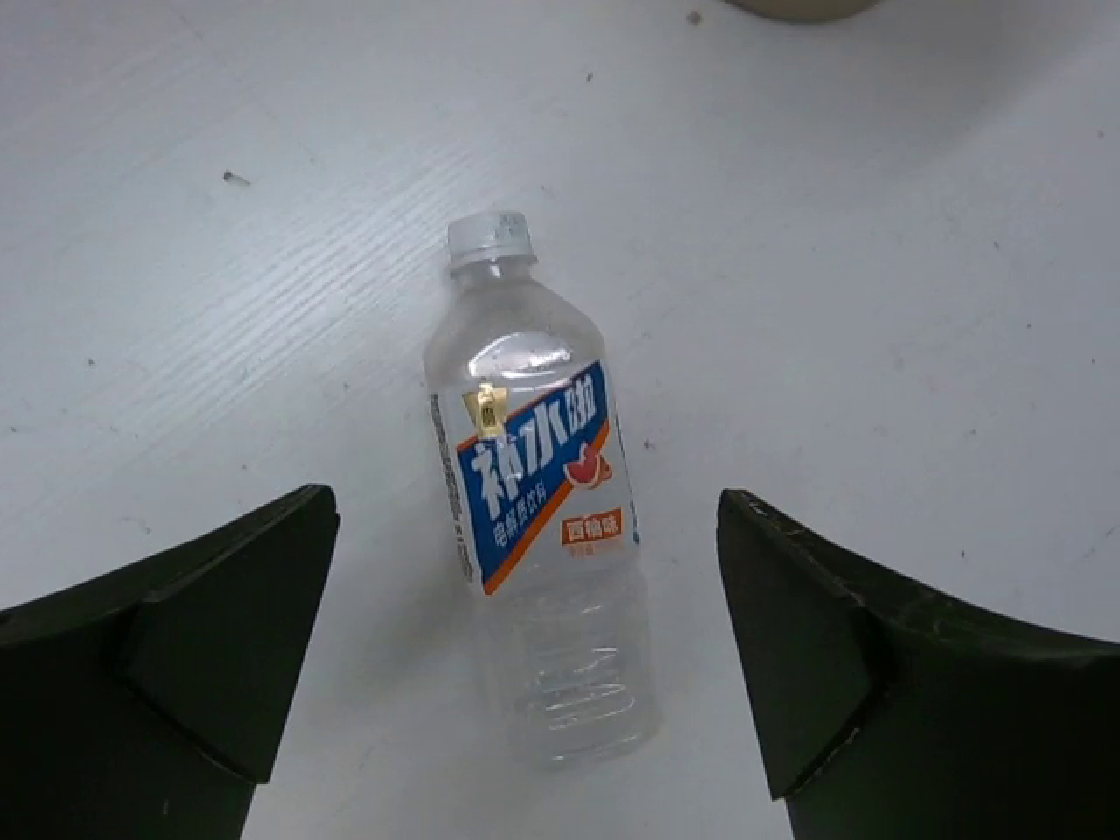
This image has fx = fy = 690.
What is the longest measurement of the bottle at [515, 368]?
227 mm.

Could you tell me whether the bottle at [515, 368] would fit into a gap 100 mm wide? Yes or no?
Yes.

